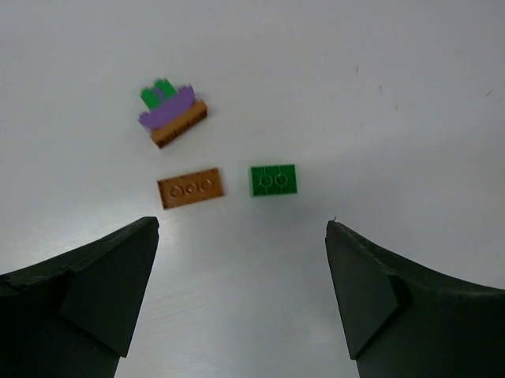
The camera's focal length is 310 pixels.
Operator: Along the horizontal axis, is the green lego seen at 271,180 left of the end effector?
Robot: no
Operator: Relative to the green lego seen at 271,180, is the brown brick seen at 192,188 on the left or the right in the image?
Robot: left
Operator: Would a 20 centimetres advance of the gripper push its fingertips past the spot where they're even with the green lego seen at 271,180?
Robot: yes
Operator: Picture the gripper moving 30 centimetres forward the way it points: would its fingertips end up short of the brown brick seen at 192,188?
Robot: no
